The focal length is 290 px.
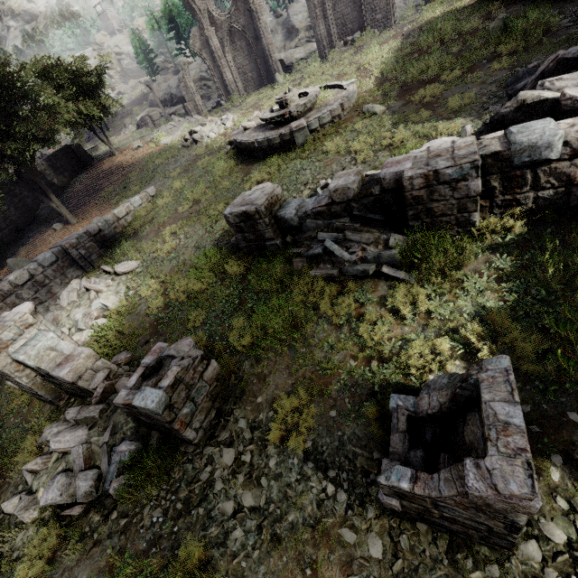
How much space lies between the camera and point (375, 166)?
8.95 metres

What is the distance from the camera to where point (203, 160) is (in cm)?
1630

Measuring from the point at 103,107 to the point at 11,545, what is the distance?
1153 inches

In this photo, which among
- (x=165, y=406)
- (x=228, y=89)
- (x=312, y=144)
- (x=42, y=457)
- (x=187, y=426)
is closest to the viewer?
(x=165, y=406)

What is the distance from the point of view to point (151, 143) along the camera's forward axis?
23484mm

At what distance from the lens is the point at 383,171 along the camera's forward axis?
239 inches

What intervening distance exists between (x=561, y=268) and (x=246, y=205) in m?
6.63

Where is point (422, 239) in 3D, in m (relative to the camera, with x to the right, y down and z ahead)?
(2.87, -1.06, 6.23)

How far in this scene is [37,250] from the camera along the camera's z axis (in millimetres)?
17719

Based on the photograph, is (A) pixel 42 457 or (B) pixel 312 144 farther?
(B) pixel 312 144

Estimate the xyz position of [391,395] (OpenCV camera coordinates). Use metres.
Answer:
(1.51, 1.56, 4.25)

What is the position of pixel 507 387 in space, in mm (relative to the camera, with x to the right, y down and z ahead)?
(2046, 928, 2711)

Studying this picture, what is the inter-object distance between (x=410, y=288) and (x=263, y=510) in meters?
4.60

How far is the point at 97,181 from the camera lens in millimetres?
22969

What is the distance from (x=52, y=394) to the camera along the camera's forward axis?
25.6ft

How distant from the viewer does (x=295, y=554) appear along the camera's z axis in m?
3.84

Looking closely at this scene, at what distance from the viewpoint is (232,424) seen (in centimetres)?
539

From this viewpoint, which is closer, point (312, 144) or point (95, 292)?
point (95, 292)

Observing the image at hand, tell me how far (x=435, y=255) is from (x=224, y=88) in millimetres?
25797

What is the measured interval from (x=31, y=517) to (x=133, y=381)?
3260 mm

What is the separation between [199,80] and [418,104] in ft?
126

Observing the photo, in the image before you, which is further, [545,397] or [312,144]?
[312,144]

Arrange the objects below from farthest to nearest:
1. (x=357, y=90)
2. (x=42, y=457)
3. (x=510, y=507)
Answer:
1. (x=357, y=90)
2. (x=42, y=457)
3. (x=510, y=507)
